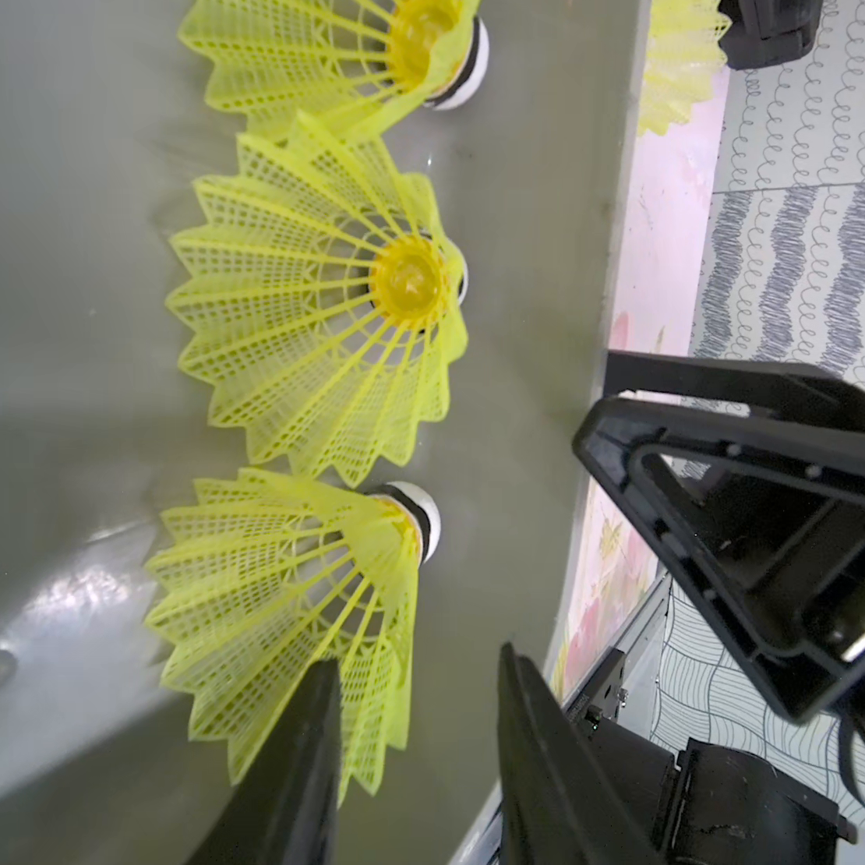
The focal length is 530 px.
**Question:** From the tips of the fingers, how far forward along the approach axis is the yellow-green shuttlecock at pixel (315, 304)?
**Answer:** 0.066 m

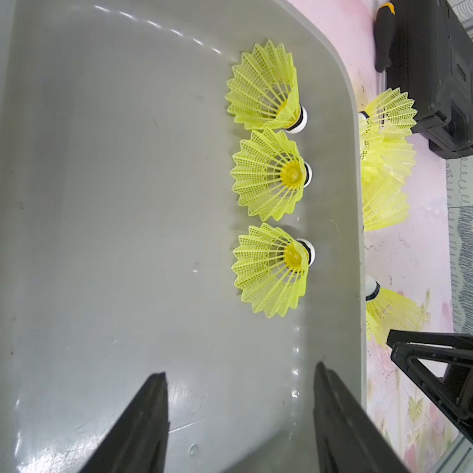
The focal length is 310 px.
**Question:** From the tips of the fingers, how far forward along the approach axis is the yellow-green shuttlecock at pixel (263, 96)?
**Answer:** 0.205 m

